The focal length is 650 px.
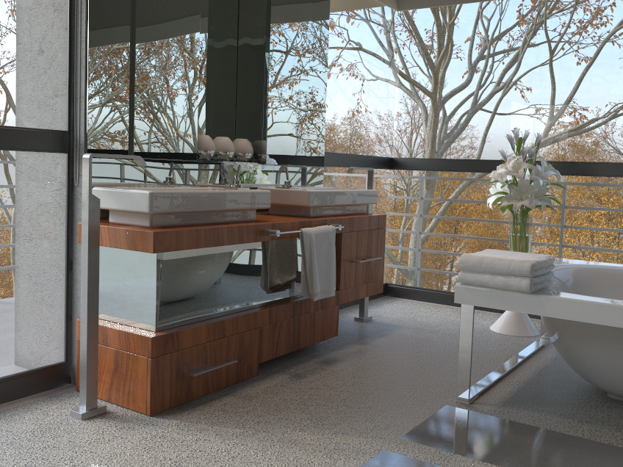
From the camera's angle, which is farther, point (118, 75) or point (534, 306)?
point (118, 75)

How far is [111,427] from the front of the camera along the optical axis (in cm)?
239

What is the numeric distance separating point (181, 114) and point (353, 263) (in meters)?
1.26

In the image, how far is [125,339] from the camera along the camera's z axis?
101 inches

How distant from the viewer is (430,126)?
1827cm

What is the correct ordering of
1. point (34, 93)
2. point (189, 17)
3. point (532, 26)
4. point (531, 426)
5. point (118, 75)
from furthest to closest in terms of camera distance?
point (532, 26)
point (34, 93)
point (189, 17)
point (118, 75)
point (531, 426)

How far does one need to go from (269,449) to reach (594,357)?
1.43 metres

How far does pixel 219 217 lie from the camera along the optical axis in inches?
114

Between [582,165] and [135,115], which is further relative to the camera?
[582,165]

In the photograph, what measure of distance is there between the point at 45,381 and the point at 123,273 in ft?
1.89

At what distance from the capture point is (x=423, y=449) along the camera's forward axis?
2.29m

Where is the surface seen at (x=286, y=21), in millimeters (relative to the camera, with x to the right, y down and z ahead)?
(-145, -1214, 3706)

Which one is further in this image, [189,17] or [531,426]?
[189,17]

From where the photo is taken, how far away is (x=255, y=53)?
3665 millimetres

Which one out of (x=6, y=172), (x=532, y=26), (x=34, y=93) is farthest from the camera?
(x=6, y=172)

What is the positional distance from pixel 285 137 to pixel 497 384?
70.5 inches

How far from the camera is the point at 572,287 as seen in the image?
339 cm

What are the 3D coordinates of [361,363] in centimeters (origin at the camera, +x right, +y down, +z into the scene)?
(25, 65, 329)

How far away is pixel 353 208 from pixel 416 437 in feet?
5.62

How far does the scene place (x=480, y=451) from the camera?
228 cm

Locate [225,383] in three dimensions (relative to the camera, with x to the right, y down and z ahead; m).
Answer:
(-0.37, 0.65, 2.85)

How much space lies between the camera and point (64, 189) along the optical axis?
249 inches

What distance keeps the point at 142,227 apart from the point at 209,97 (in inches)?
48.4
